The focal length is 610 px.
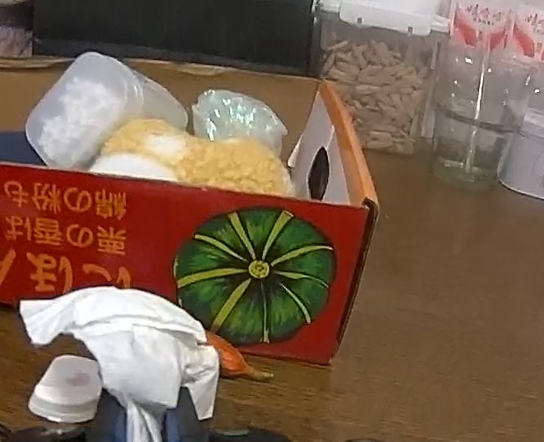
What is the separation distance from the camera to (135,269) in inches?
8.84

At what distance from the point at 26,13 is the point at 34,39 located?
0.051 metres

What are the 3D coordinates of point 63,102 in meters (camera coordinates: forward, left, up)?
(0.310, 0.109, 0.065)

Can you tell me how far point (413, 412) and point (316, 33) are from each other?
0.365 meters

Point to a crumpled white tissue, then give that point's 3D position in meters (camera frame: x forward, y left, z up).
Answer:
[136, 338], at (0.132, 0.030, -0.026)

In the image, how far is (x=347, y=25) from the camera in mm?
498

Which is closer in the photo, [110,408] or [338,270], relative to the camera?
[110,408]

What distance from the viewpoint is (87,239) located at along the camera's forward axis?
8.62 inches

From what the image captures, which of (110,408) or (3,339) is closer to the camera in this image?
(110,408)

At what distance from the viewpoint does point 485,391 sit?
24.5cm

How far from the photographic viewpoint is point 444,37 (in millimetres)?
496

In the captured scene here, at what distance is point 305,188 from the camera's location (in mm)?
363

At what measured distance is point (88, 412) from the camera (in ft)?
0.626

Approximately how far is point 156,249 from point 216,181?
0.260 ft

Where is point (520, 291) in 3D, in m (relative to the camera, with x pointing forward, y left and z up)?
(0.335, -0.147, -0.038)

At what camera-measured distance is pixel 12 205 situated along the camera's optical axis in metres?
0.213

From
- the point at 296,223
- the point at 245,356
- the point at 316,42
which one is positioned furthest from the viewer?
the point at 316,42

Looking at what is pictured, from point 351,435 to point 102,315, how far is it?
0.375 feet
